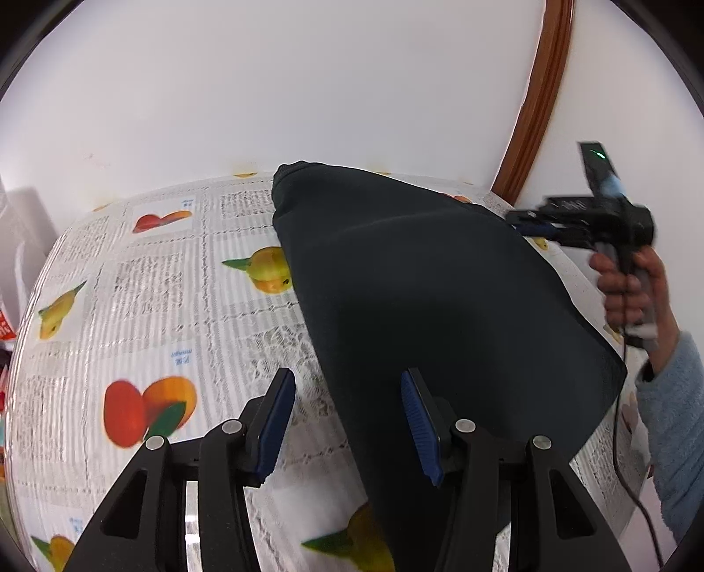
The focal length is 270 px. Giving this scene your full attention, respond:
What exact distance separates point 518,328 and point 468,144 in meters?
0.526

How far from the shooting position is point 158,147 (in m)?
0.277

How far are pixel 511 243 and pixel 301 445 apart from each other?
0.802ft

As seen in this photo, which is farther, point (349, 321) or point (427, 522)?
point (349, 321)

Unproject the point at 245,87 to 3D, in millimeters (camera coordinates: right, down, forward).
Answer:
(-142, -301, 276)

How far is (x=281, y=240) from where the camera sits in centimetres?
24.2

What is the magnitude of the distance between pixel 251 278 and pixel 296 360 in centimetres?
9.2

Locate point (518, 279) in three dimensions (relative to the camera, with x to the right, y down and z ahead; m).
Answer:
(0.141, -0.018, 0.191)

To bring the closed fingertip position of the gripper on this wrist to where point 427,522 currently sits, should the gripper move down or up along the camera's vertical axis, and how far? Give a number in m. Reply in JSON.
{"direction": "down", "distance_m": 0.067}

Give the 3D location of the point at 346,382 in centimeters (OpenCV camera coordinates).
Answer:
(0.0, 4.3, 14.0)

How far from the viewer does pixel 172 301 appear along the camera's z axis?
0.202 metres

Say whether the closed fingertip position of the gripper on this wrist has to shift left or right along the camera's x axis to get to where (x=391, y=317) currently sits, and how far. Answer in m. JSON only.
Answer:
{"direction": "right", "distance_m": 0.027}

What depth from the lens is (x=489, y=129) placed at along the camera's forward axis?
1.578 ft

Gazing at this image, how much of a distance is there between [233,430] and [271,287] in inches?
6.77

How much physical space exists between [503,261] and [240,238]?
258 millimetres

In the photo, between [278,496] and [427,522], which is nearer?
[427,522]

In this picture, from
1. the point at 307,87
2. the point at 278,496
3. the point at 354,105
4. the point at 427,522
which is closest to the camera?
the point at 427,522

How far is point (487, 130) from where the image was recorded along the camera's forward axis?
479mm

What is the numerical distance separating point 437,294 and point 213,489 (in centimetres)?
15.9

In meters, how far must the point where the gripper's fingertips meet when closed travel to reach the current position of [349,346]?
0.022

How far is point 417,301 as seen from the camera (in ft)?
0.544

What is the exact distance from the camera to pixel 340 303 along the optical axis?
0.168 metres

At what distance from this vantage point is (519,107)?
445 mm

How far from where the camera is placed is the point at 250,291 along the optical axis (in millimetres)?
225

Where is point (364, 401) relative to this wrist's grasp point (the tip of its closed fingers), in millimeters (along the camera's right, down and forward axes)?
(9, 15, 0)

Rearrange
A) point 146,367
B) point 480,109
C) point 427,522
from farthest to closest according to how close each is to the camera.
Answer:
point 480,109
point 146,367
point 427,522

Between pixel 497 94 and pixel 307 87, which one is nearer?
pixel 307 87
